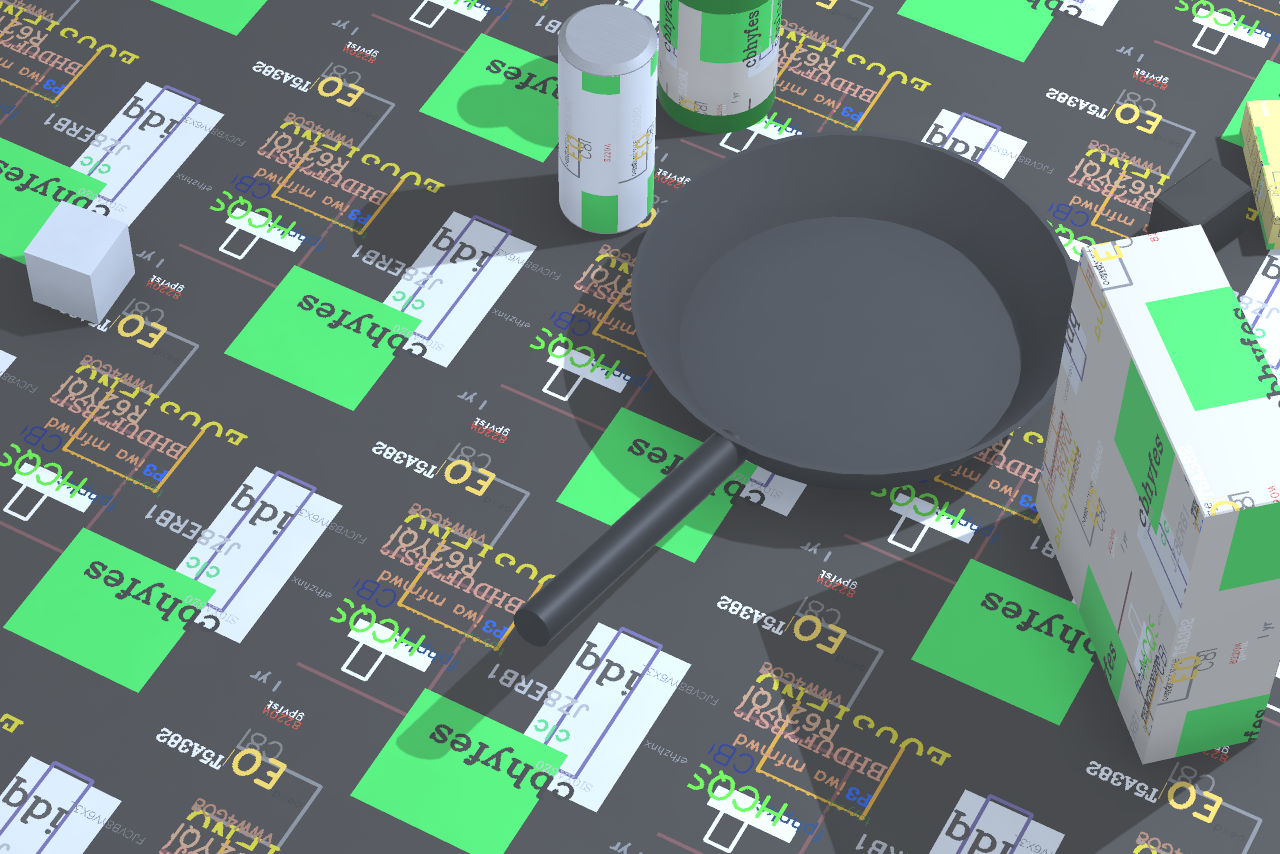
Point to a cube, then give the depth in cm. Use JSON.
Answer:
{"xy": [79, 262], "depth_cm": 179.1}

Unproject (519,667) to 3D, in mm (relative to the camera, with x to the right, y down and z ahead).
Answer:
(-61, 121, 1683)

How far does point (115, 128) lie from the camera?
6.258 ft

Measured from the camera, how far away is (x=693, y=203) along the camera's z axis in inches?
72.02

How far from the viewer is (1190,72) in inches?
76.69

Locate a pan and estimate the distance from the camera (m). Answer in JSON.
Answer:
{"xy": [833, 328], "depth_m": 1.818}

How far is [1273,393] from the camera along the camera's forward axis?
5.035 feet

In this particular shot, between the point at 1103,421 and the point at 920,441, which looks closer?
the point at 1103,421

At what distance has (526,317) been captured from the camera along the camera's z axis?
5.988 feet

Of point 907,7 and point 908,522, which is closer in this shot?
point 908,522

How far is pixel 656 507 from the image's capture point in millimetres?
1676

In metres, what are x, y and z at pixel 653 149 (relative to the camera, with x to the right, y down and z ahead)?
(0.007, -0.152, 1.832)

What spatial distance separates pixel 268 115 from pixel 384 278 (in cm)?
14.2

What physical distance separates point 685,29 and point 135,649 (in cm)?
46.7

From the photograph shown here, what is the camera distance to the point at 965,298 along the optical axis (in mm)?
1833

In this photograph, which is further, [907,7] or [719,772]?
[907,7]

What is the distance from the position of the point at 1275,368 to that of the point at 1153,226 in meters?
0.11

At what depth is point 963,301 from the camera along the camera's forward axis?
183.2cm

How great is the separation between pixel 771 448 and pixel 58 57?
498mm
